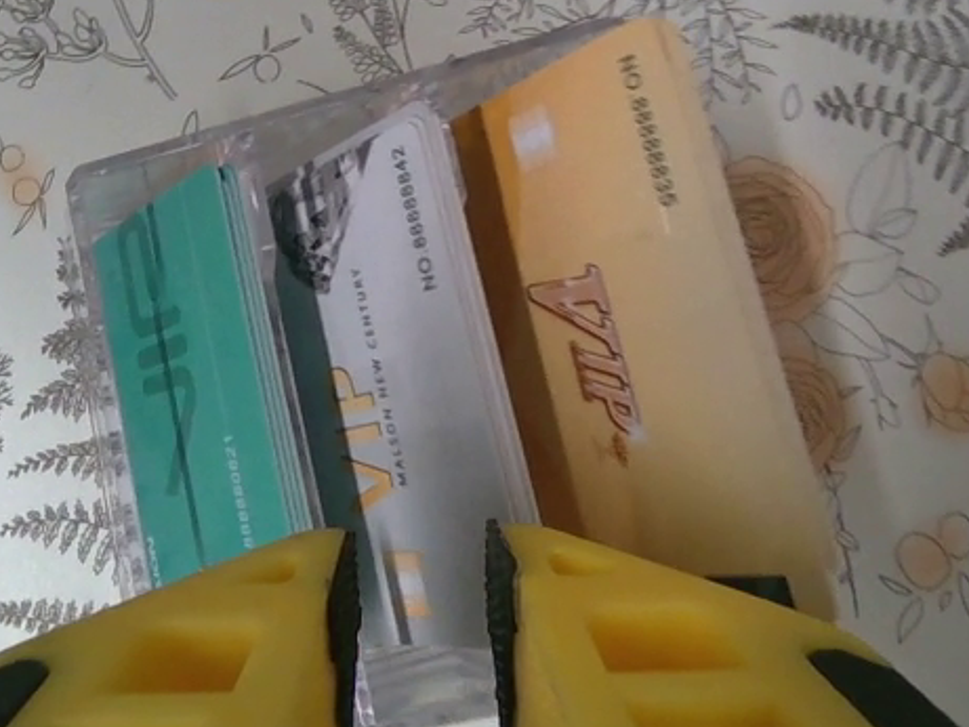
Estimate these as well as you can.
TCP approach distance the silver card @ (396, 276) = 5.6 cm
vertical error from the gripper axis to the silver card @ (396, 276), wrist view = up: 0.9 cm
